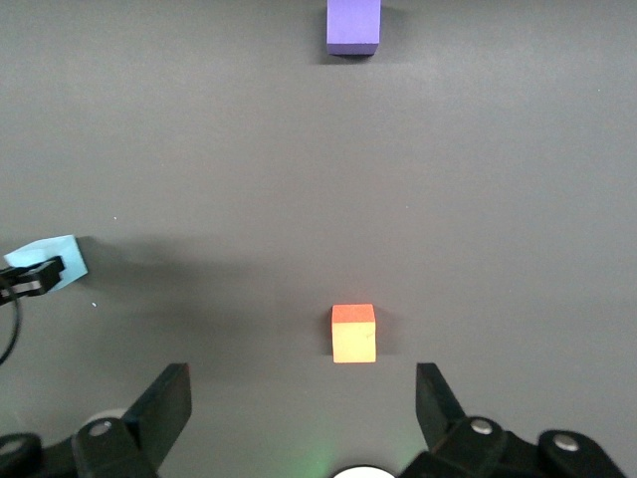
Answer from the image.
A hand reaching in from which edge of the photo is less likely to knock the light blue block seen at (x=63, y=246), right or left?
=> right
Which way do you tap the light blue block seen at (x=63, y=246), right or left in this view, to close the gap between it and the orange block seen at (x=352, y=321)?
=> right
